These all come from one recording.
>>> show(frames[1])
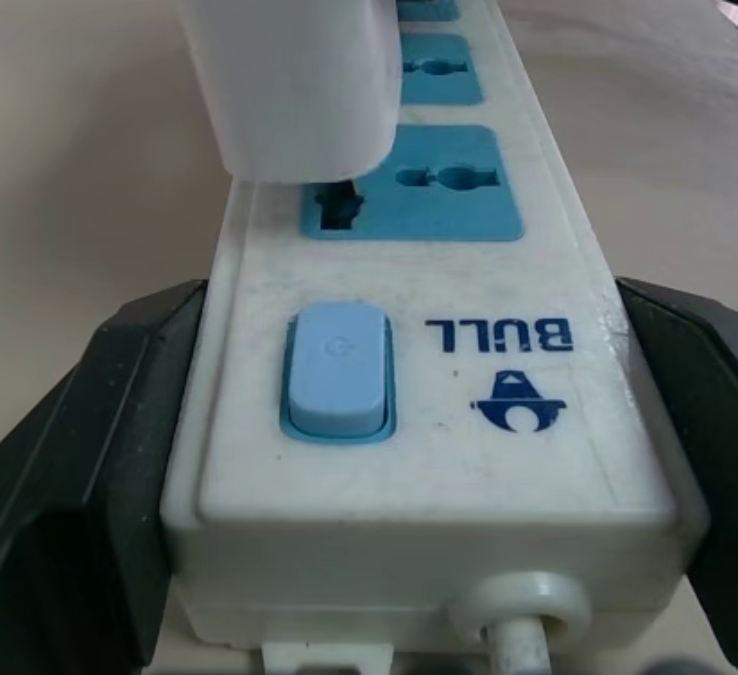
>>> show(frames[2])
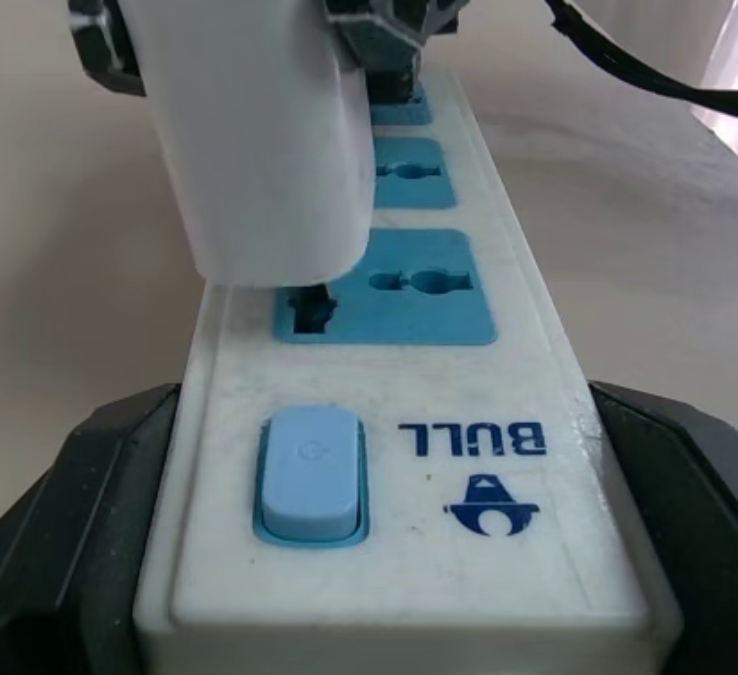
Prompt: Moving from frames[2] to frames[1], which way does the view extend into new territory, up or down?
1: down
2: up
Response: 1

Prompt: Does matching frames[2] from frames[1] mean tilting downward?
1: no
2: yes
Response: 1

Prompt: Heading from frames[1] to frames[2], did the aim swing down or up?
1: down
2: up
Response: 2

